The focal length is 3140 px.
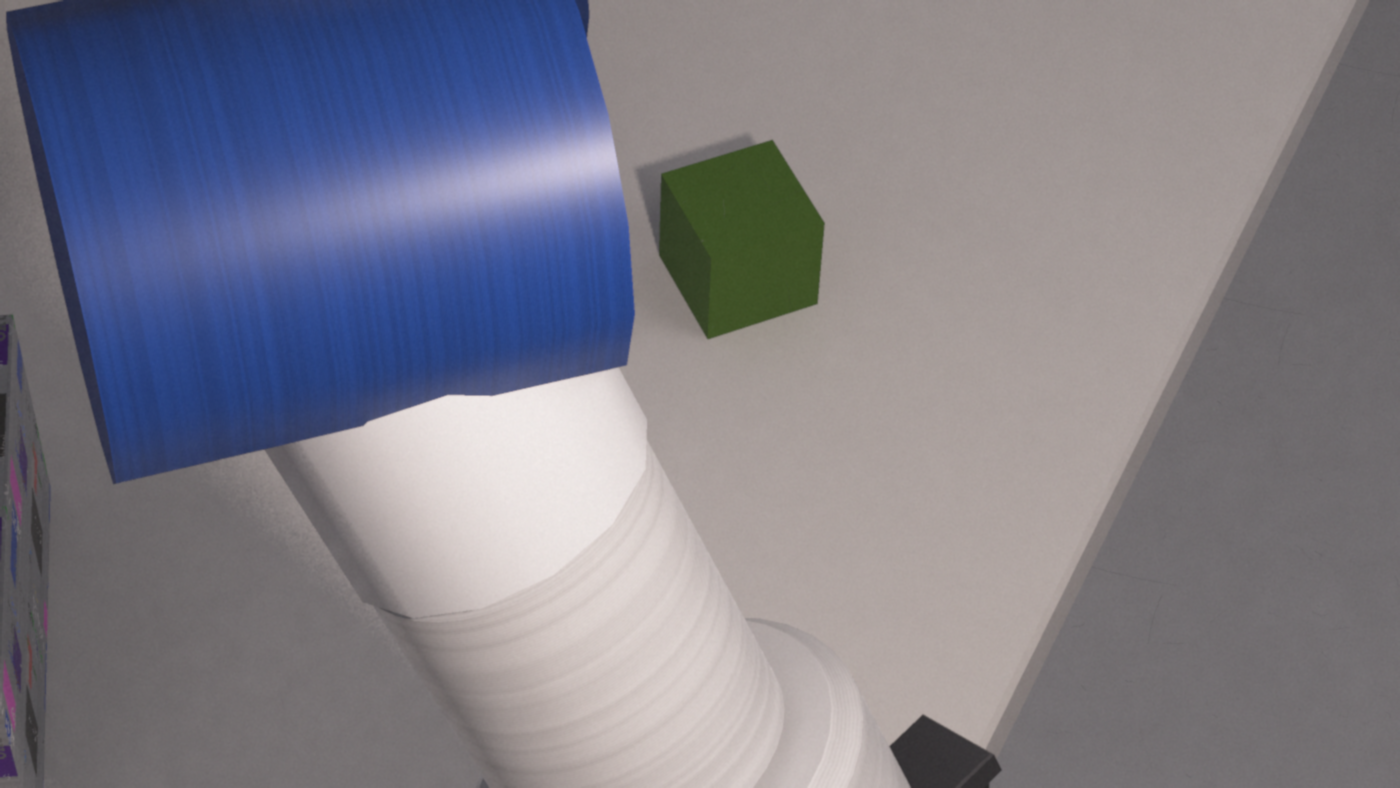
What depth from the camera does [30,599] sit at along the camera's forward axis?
2.687ft

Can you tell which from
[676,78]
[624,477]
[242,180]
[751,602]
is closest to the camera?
[242,180]

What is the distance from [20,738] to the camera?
2.560 ft

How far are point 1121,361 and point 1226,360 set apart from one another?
0.984 m

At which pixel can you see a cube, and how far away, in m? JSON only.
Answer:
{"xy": [740, 238], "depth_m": 0.900}

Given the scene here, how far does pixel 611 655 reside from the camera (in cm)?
55.6

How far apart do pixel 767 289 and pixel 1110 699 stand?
862 mm

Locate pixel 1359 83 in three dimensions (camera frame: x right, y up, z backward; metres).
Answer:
(0.429, 0.202, -2.038)

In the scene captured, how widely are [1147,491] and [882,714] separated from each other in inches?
39.50

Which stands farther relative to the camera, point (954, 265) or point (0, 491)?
point (954, 265)

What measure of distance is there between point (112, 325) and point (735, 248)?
42.9 cm

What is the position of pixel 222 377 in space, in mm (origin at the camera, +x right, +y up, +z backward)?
(-75, 3, -493)

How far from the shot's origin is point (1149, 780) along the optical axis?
66.83 inches

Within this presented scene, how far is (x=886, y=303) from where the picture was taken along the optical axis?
93.4 cm

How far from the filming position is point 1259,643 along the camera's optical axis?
1757 millimetres

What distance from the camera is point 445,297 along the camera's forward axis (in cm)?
49.7

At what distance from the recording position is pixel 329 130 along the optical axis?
48.8cm

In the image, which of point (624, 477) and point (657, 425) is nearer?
point (624, 477)
